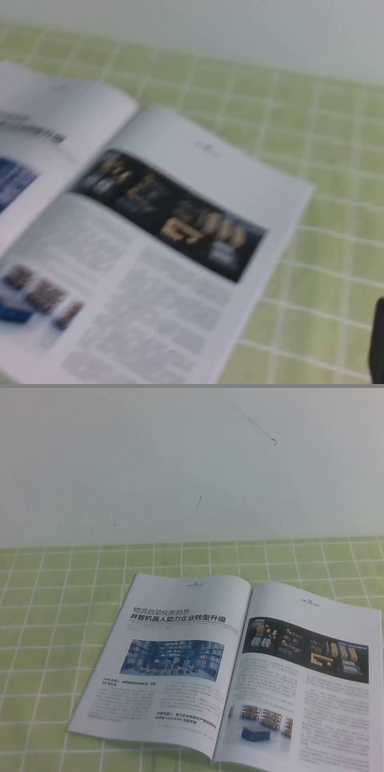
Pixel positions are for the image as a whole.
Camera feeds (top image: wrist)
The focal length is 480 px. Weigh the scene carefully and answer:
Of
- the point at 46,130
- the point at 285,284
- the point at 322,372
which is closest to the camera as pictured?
the point at 322,372

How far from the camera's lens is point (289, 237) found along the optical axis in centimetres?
43.3

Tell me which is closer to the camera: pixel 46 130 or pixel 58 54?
pixel 46 130

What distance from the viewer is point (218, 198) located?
18.17 inches

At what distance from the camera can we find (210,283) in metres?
0.407

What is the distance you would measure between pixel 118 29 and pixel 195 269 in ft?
1.116

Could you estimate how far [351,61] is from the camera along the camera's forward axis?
1.783ft

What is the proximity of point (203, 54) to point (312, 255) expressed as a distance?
30.0 centimetres

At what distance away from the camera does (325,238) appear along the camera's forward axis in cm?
43.0

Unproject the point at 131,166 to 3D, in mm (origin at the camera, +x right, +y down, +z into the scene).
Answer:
(-60, -25, 488)

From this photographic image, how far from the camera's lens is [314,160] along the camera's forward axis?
0.489m

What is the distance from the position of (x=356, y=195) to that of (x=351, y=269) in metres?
0.083

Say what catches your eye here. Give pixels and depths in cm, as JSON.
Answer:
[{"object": "book", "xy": [121, 233], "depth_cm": 44.0}]

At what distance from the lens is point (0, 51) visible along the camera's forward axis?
611 millimetres

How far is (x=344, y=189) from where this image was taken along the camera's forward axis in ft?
1.524

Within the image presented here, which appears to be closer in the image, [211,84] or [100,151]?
[100,151]

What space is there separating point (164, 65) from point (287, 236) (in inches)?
10.74

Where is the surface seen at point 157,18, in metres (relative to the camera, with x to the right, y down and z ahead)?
(-0.040, -0.202, 0.575)
